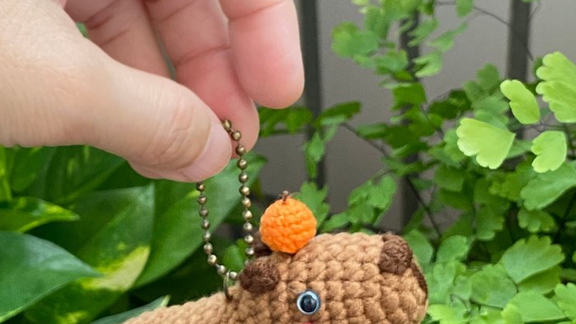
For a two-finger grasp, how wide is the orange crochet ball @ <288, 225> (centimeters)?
1.2 centimeters
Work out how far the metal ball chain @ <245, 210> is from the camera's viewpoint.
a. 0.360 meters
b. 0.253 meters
b.
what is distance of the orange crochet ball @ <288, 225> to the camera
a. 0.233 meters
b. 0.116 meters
a.
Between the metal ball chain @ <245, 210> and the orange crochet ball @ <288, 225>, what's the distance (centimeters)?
2.3 centimeters
